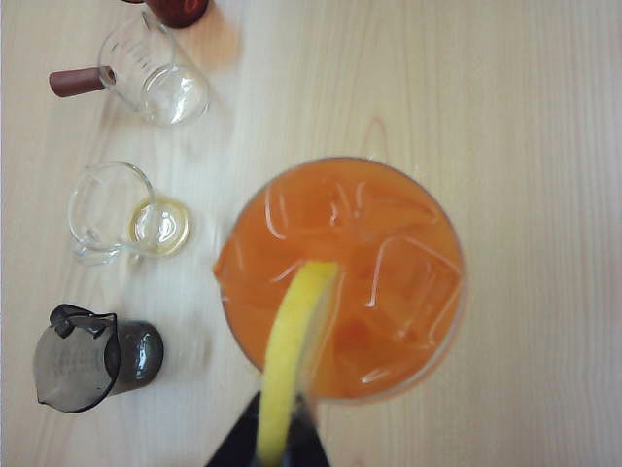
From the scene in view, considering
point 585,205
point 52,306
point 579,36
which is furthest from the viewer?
point 52,306

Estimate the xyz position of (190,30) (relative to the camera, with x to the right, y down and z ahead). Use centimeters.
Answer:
(-11.0, -17.3, 37.6)

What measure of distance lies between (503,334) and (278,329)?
24.6 centimetres

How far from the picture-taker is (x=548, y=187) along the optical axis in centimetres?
30.4

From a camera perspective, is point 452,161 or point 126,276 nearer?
point 452,161

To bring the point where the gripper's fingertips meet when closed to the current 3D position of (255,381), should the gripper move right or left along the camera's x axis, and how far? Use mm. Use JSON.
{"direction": "left", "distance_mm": 36}

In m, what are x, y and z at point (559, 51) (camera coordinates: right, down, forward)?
(0.174, -0.133, 0.321)

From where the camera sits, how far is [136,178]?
1.176 ft

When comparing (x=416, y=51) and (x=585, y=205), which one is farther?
(x=416, y=51)

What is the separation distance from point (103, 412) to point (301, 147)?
0.24 m

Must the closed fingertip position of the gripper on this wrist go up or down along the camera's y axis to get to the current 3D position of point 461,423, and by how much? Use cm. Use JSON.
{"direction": "down", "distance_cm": 8.4}

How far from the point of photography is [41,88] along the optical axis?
0.39 meters

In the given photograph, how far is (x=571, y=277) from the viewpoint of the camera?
0.29 m

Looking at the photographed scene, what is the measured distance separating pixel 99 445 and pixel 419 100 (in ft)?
1.13

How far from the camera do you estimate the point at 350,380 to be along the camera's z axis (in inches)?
4.20

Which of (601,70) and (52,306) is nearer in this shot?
(601,70)

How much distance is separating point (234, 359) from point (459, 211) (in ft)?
0.63

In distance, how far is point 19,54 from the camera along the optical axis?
0.40m

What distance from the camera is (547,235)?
299 mm

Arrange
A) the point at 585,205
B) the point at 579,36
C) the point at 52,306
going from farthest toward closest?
the point at 52,306, the point at 579,36, the point at 585,205

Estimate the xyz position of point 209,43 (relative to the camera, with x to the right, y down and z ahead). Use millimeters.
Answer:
(-92, -160, 371)

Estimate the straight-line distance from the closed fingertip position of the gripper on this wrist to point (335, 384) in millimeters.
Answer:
18

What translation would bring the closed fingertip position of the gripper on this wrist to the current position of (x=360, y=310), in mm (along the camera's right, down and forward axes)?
(19, -19, 13)

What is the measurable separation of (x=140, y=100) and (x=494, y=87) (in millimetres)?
278

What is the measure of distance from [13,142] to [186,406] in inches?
10.77

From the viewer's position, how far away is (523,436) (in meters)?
0.28

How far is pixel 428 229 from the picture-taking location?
11.2cm
